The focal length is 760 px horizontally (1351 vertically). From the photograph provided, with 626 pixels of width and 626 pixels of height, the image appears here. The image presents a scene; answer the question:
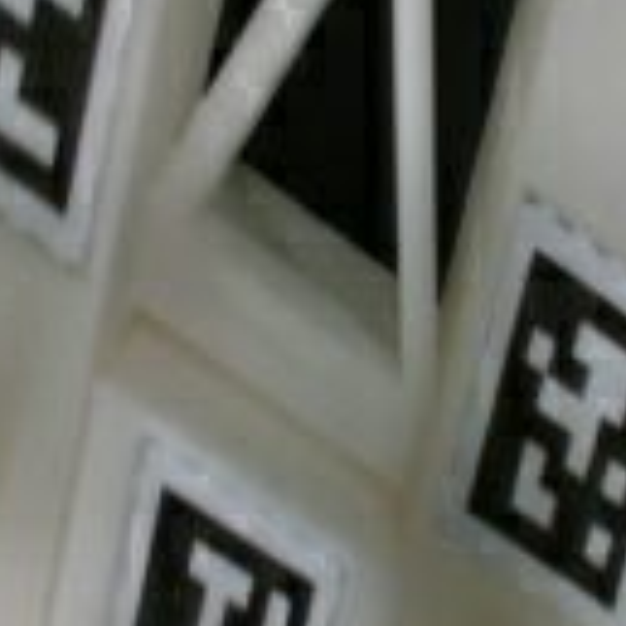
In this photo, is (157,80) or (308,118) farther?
(308,118)

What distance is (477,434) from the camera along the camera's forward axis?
0.082m

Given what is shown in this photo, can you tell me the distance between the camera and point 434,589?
0.277 ft

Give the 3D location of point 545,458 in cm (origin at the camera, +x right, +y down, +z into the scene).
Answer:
(2.5, 0.9, 8.2)

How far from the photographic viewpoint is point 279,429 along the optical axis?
90 millimetres

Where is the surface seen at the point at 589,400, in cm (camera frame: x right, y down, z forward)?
(3.0, 0.5, 8.0)

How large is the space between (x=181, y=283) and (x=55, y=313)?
0.044 feet

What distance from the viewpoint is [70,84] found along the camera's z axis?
82mm

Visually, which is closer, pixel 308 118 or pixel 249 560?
pixel 249 560

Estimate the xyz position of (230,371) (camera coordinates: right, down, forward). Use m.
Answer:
(-0.010, 0.004, 0.091)

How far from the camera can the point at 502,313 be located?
0.263 ft

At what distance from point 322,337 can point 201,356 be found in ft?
0.046

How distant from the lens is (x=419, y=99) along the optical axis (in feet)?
0.286

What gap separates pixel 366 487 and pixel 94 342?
0.031 m

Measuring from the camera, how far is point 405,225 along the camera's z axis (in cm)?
8.9

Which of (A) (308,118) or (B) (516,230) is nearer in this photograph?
(B) (516,230)

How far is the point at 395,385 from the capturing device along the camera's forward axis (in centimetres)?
9.0

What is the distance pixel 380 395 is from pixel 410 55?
22 millimetres

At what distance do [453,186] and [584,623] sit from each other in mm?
108

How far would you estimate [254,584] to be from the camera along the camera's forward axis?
8.6cm

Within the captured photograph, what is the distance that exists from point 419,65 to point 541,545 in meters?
0.033
